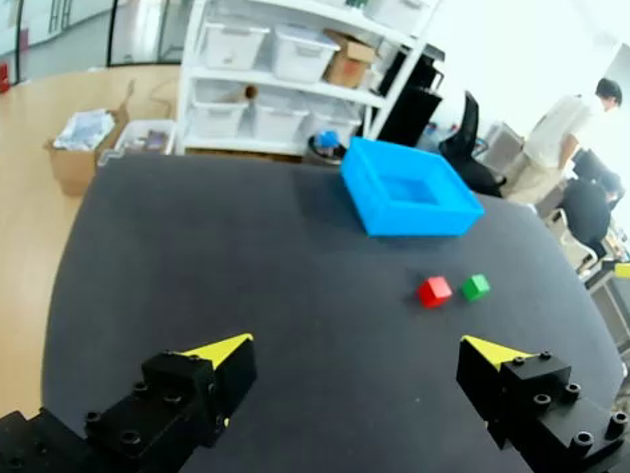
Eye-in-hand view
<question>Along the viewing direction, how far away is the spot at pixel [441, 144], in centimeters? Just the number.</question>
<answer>177.9</answer>
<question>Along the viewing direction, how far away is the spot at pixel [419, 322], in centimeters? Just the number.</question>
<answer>33.5</answer>
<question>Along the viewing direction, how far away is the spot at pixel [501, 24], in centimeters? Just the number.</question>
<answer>142.3</answer>
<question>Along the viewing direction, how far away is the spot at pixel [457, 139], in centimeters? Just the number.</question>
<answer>155.2</answer>
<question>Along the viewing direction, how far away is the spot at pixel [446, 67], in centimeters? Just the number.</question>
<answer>173.2</answer>
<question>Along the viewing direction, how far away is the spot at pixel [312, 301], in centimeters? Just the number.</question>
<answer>31.1</answer>
